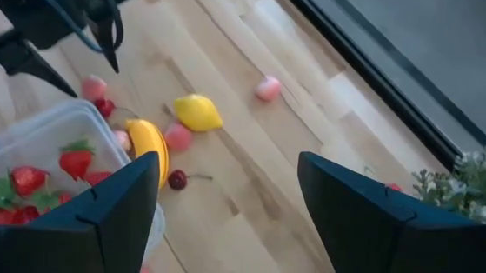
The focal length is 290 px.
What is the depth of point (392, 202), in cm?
6.7
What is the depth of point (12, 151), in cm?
32.6
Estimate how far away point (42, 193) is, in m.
0.30
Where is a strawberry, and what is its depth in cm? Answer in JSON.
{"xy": [29, 177], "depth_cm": 29.1}
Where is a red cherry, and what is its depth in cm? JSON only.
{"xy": [103, 103], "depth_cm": 34.4}
